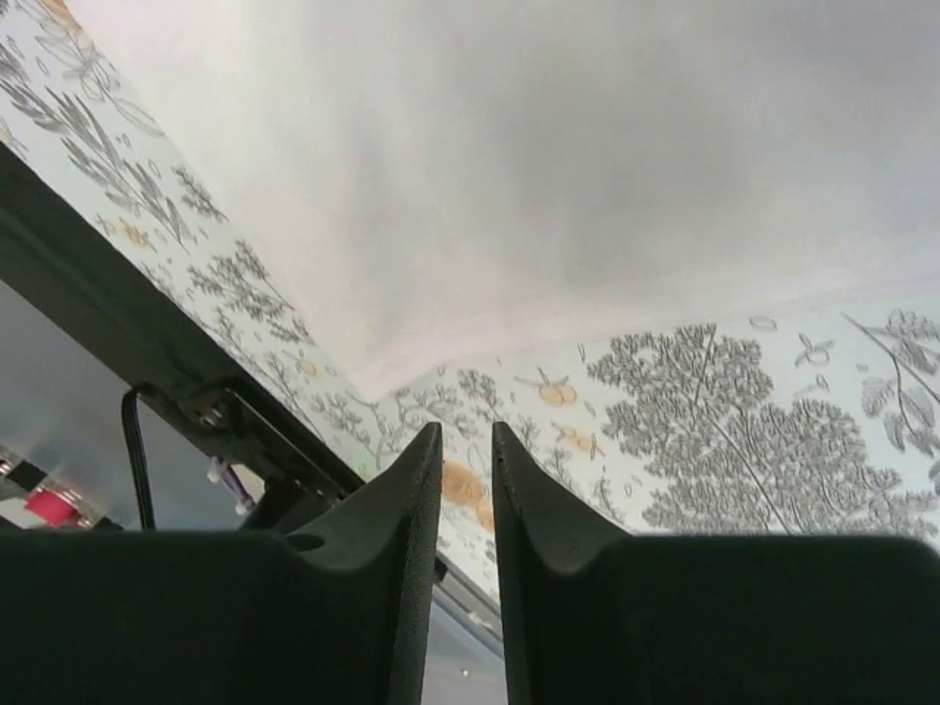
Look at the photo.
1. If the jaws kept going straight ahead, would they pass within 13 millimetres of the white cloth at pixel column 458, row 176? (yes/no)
No.
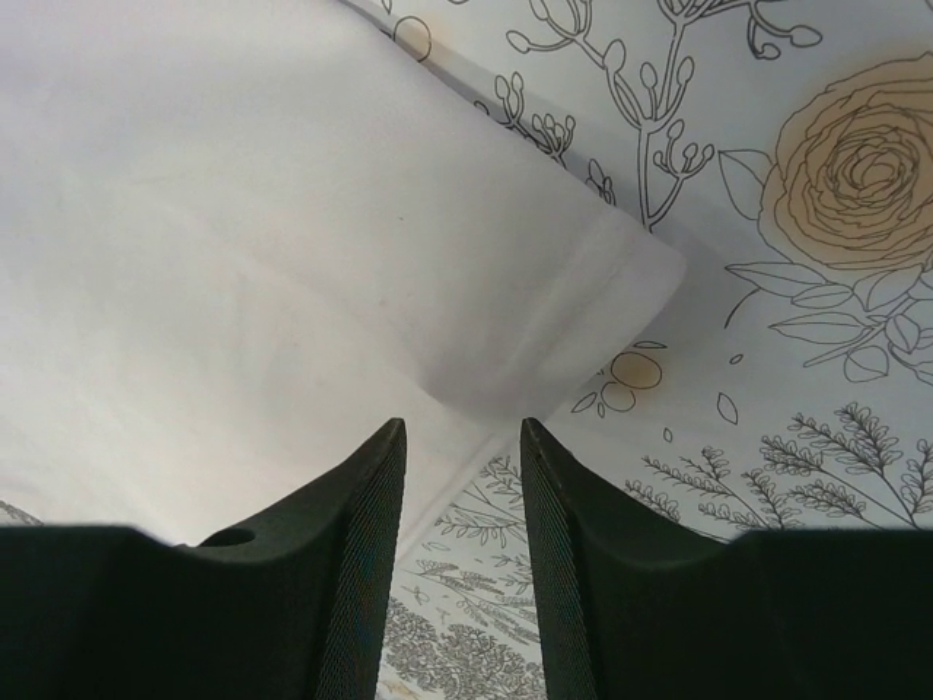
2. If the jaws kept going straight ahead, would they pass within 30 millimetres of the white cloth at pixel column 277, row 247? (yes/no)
No.
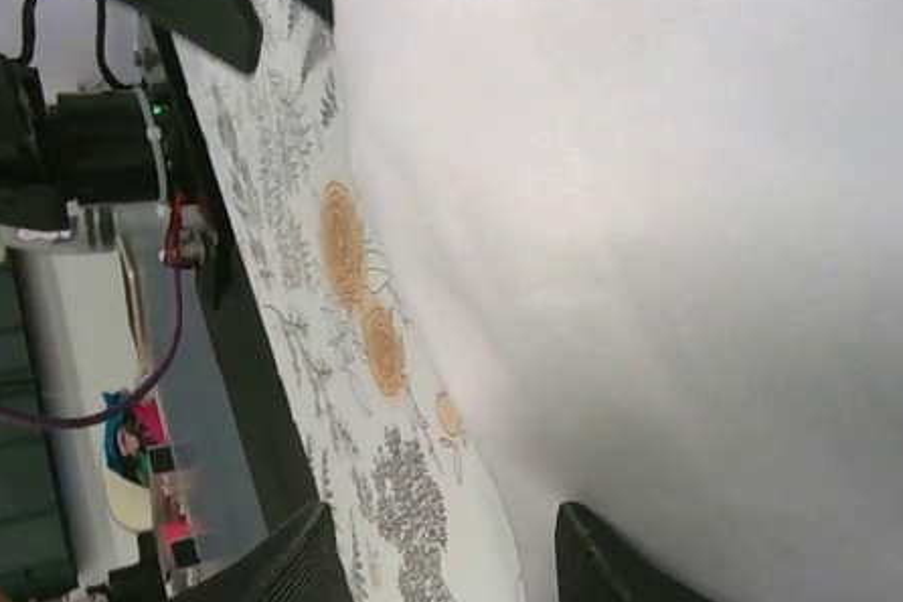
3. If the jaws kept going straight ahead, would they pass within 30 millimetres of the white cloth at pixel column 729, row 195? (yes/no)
No.
